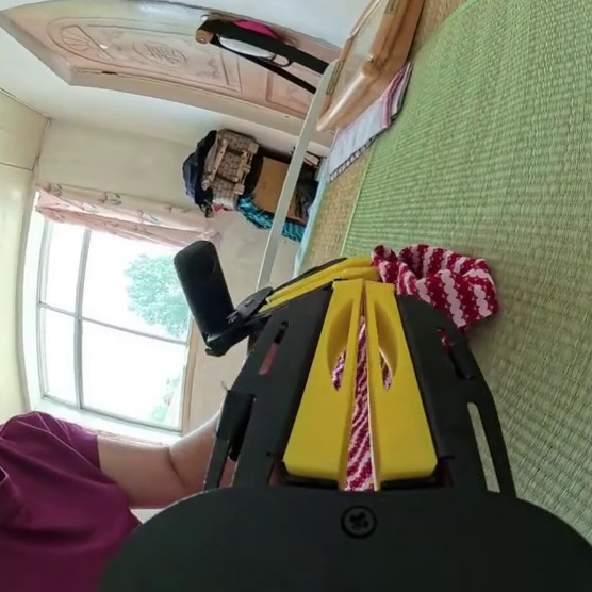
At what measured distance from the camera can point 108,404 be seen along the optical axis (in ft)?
9.837

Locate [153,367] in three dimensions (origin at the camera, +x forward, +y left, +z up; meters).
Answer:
(3.010, 1.528, -0.742)

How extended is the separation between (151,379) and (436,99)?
11.254 feet

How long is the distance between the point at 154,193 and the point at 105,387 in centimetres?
212.1

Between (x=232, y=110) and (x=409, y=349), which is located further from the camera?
(x=232, y=110)

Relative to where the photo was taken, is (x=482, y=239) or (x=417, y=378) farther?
(x=482, y=239)

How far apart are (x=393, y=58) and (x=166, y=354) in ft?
10.396

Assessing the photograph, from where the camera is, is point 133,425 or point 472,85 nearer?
point 472,85

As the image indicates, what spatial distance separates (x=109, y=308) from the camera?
2.791 m

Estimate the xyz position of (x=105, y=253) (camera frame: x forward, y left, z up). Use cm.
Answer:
(263.6, 185.4, 38.6)

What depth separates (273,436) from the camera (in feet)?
0.221

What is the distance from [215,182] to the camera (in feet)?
5.963

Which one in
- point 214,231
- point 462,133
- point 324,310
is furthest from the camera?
point 214,231

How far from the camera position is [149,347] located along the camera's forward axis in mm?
2955

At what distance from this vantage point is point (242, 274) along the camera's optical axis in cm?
273.2

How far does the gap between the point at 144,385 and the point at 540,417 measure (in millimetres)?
3542

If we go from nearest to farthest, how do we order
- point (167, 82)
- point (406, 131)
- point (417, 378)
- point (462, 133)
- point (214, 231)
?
1. point (417, 378)
2. point (462, 133)
3. point (406, 131)
4. point (167, 82)
5. point (214, 231)

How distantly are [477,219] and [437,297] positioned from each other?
0.081 meters

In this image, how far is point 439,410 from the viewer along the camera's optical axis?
0.215 ft

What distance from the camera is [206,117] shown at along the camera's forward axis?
1.651 m

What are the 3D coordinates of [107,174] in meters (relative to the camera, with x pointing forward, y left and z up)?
(2.326, 1.734, 1.044)

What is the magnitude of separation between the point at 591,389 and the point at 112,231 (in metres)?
3.000

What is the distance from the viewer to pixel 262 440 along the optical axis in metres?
0.067
